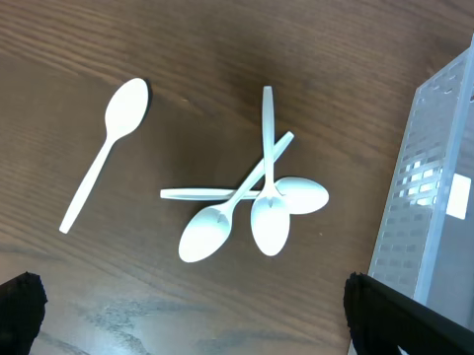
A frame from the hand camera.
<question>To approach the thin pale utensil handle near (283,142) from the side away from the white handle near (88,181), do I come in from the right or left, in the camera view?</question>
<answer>Right.</answer>
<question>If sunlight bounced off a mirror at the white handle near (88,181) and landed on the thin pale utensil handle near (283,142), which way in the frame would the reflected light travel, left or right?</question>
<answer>Right.</answer>
